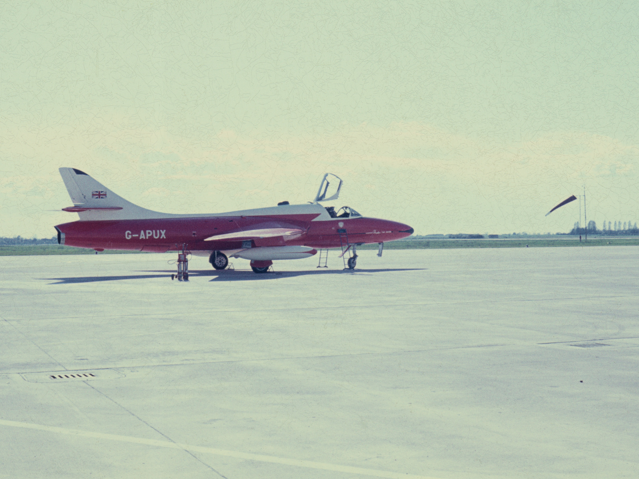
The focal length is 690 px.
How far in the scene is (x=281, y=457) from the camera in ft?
18.0

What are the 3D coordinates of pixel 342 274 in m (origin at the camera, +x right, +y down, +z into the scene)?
(1.00, 1.50, 29.95)

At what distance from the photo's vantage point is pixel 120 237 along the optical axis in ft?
103

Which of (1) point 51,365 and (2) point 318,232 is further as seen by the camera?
(2) point 318,232

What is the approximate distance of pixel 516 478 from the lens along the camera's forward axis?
4984 millimetres

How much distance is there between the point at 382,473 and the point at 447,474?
478mm

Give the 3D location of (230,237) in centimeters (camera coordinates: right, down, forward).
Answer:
(-393, -9, 3064)

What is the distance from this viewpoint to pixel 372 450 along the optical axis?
5.67 metres

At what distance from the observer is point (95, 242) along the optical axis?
3128 cm

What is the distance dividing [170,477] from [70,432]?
162cm

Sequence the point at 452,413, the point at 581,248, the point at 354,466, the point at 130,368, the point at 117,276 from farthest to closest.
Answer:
the point at 581,248 → the point at 117,276 → the point at 130,368 → the point at 452,413 → the point at 354,466

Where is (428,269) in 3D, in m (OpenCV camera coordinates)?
(5.18, 1.45, 33.04)

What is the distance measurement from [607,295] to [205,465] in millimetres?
16544

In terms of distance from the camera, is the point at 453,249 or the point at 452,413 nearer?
the point at 452,413

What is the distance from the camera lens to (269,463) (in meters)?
5.33

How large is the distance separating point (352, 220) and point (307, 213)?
2.18 metres

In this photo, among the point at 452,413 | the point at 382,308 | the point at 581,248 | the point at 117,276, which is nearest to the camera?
the point at 452,413

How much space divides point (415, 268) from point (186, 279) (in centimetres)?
1206

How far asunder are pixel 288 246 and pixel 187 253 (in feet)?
17.2

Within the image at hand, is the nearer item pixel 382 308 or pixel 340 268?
pixel 382 308

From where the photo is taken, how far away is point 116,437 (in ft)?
19.7

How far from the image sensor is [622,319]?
46.1 feet

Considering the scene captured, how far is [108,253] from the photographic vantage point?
76.8 m
